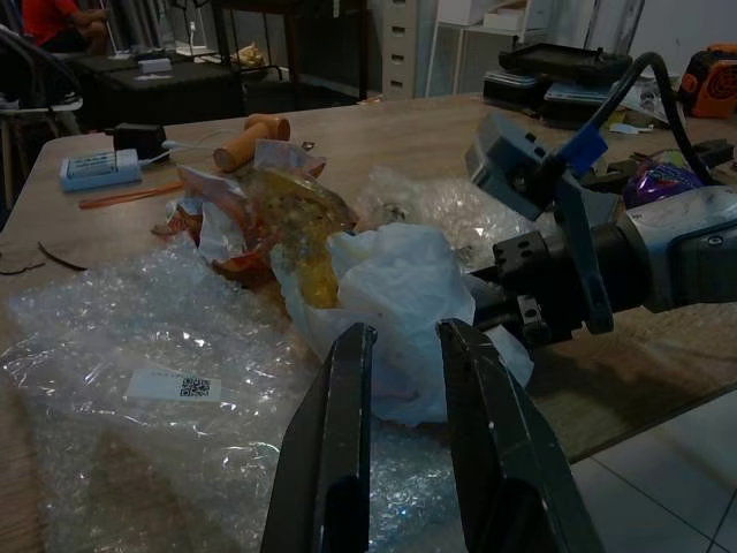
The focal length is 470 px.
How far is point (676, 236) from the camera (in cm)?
22.8
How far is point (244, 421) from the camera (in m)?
0.214
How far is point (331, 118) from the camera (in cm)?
75.7
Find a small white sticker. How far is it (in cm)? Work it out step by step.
Location: (177, 386)
Opposite edges: (129, 382), (222, 387)
Span in the image = √((222 - 129)² + (387 - 382)²) = 93 px
Real span ≈ 4.4 cm
Depth = focal length · real span / span in the image = 470 · 4.4 / 93 = 22.2 cm
